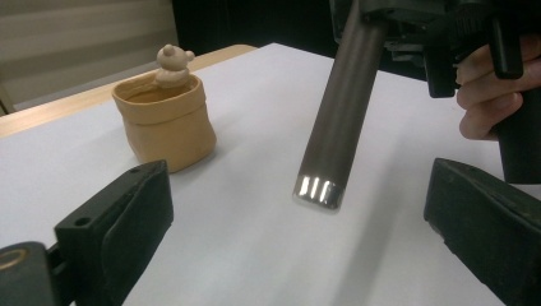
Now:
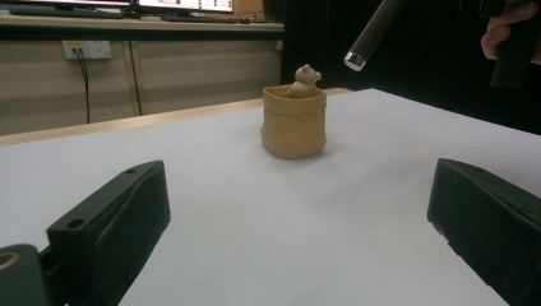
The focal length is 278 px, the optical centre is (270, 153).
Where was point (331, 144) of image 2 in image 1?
[226, 136]
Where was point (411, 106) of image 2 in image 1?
[314, 62]
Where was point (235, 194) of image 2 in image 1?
hidden
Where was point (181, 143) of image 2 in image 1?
[11, 180]
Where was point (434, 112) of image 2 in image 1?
hidden
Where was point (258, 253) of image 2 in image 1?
out of view
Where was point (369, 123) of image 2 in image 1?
[270, 93]
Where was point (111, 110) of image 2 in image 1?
out of view
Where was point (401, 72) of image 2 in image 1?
[303, 14]
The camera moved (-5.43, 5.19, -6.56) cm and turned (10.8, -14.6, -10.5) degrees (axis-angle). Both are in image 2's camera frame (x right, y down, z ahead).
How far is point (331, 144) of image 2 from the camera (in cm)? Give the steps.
In image 1: (226, 136)
Lens distortion: small
Corrected for the turn = (226, 136) rotated by (-10.8, 14.6, 10.5) degrees = (296, 187)
Parallax in y = 187 - 144 = 43 px
Pixels from centre = 187 - 153 = 34 px
Depth = (focal length × move down - pixels from centre × move ahead) / parallax = (278 × 5.19 - 34 × (-6.56)) / 43 = (1442.82 - (-223.04)) / 43 = 1665.86 / 43 = 38.7 cm
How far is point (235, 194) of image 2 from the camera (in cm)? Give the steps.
In image 1: hidden, so can't triangulate
Depth by eye ≈ 27.3 cm
